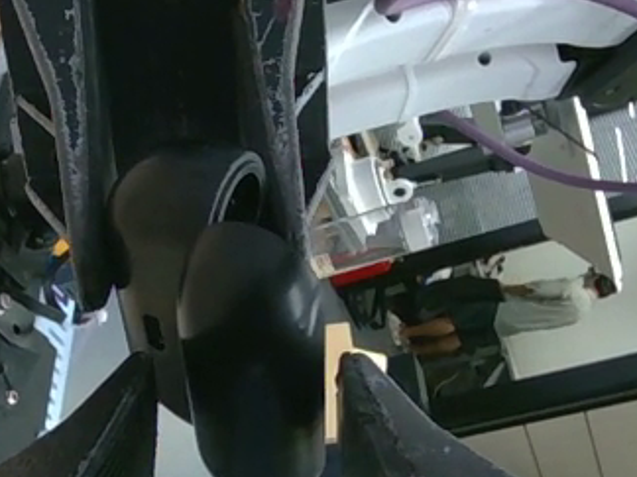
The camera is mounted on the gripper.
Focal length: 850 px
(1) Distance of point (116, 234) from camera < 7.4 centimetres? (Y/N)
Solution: N.
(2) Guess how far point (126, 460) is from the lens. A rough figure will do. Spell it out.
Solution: Eleven centimetres.
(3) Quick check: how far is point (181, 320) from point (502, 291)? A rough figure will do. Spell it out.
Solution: Four hundred eighty-four centimetres.
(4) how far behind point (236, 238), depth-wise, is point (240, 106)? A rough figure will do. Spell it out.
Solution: Eight centimetres.
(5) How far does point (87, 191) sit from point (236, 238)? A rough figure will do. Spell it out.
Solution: Four centimetres.
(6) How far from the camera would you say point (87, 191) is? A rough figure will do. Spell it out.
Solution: Fifteen centimetres.
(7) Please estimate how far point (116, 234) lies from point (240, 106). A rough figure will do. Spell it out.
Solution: Eight centimetres.
